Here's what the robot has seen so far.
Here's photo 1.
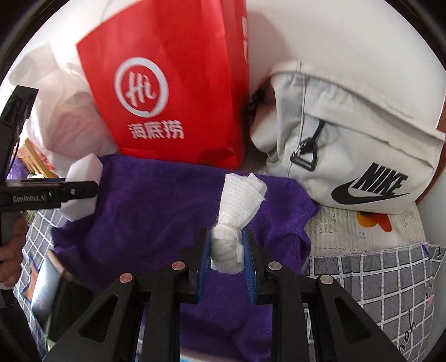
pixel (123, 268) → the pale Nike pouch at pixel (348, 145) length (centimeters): 31.1
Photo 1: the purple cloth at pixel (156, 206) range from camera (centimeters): 23.7
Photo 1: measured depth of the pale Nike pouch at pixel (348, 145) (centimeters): 15.2
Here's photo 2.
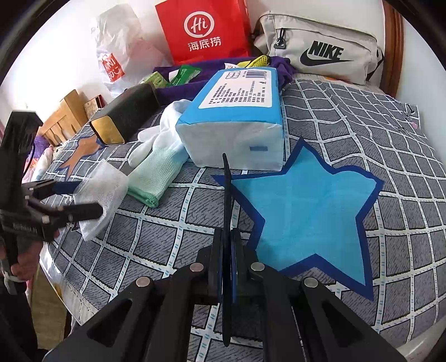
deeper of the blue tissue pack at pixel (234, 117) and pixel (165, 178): pixel (165, 178)
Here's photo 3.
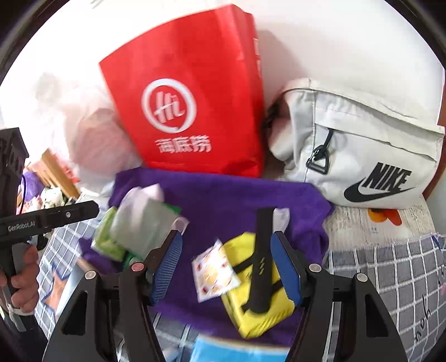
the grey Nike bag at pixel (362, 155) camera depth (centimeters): 16.6
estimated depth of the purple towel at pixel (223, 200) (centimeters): 27.1
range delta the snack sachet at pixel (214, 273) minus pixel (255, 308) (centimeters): 5.7
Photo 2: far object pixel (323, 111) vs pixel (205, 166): pixel (323, 111)
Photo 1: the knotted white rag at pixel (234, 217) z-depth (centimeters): 12.8
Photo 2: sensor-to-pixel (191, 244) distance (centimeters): 12.6
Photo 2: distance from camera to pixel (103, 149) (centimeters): 25.2
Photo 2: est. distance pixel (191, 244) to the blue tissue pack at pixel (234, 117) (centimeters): 10.3
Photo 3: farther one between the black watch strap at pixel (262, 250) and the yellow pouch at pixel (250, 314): black watch strap
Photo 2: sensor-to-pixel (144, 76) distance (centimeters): 39.2
